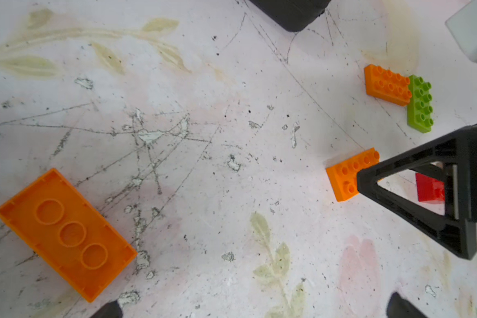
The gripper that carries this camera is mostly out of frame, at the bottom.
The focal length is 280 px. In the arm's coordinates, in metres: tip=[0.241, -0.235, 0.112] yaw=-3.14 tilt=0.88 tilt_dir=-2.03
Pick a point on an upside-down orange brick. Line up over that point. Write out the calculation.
Upside-down orange brick: at (65, 234)
Spot straight below the gripper: (185, 286)
Offset right in the picture ≈ -0.069 m
Offset up in the picture ≈ 0.029 m
Picture right, in the arm's axes = (cos(yaw), sin(yaw)) = (cos(-3.14), sin(-3.14)) = (-1.000, -0.002)
Picture up, in the arm's axes = (-sin(yaw), cos(yaw)) = (0.002, -1.000)
Move = offset right × picture right + offset up × picture up = -0.069 × (-1.000, -0.002) + 0.029 × (0.002, -1.000) = (0.069, -0.029) m
Target = tip + move = (0.241, -0.235) + (0.069, -0.029) = (0.310, -0.264) m
Length of the move = √(0.069² + (-0.029)²) = 0.075 m
Lined up before moving (within 0.02 m)? 0.075 ≥ 0.02, so no
